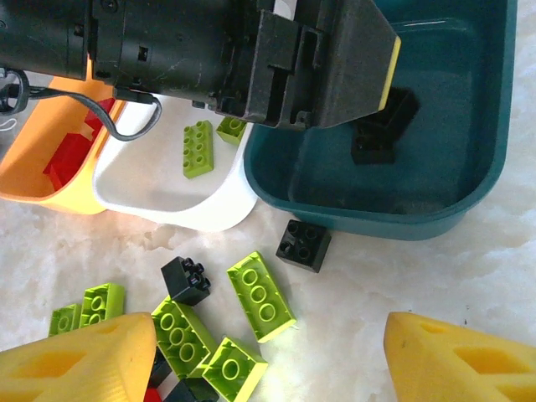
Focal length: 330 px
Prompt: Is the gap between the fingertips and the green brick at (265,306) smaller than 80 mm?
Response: no

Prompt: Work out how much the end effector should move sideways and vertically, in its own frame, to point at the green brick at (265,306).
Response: left 2 mm, then down 104 mm

